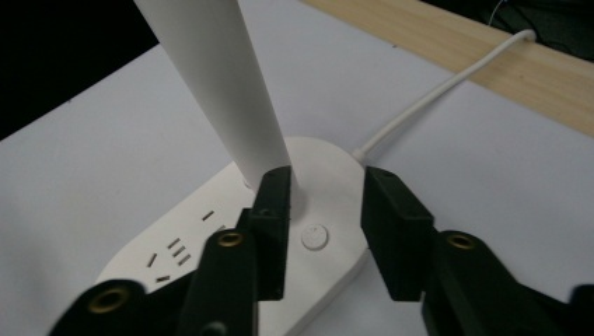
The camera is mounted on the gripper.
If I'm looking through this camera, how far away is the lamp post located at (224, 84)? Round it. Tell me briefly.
Roughly 3 inches from the viewpoint.

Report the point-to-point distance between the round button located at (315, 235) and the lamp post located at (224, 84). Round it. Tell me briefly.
Around 4 inches.

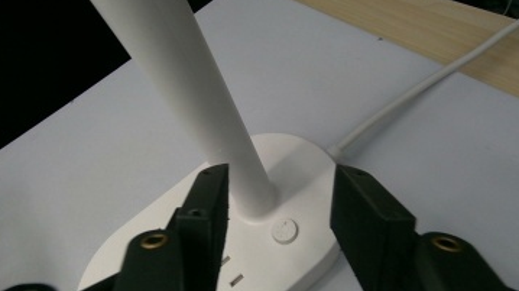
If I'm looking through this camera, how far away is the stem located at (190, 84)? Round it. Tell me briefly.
Roughly 4 inches from the viewpoint.

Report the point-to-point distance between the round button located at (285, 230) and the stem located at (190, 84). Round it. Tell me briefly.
Around 4 inches.

